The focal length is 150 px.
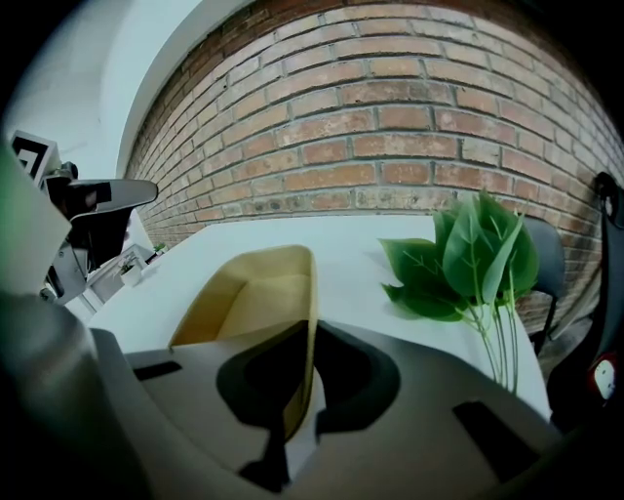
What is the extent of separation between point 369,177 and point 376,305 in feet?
0.888

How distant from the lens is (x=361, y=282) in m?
0.176

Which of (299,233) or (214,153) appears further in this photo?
(214,153)

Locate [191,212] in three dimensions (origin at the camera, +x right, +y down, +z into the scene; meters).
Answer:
(-0.586, -0.174, 0.586)

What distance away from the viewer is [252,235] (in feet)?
1.167

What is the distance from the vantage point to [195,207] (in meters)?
0.556

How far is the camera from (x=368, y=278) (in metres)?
0.180

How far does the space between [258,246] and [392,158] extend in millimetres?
338

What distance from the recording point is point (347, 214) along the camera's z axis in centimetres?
35.9

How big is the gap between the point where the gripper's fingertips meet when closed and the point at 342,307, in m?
0.062

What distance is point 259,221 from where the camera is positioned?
0.443 metres

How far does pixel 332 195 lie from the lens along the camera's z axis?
0.346 meters

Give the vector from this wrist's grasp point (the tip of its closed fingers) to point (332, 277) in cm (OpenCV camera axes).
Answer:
(3.4, -1.4, 8.7)

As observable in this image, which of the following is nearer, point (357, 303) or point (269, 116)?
point (357, 303)

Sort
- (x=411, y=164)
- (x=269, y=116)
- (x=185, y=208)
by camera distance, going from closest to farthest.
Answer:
(x=411, y=164)
(x=269, y=116)
(x=185, y=208)

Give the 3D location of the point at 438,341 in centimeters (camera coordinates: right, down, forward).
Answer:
(11.3, 8.3, 9.5)

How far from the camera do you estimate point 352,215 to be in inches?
14.00

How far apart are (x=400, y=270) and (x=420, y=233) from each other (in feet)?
0.456

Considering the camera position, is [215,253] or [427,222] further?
[215,253]

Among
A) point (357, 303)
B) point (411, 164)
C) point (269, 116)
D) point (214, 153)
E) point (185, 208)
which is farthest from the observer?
point (185, 208)

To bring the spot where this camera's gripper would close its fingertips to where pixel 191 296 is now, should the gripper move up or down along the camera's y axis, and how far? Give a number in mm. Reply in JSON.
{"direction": "down", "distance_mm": 27}

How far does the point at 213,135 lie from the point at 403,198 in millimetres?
579

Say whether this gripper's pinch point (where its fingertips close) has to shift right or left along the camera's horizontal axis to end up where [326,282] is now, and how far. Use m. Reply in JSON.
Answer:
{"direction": "right", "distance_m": 0.025}

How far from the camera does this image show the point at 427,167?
238mm

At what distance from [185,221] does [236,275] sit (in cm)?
77.7

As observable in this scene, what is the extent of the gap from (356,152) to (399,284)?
0.275 meters

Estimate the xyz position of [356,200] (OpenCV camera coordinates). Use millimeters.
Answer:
(104, -114, 334)
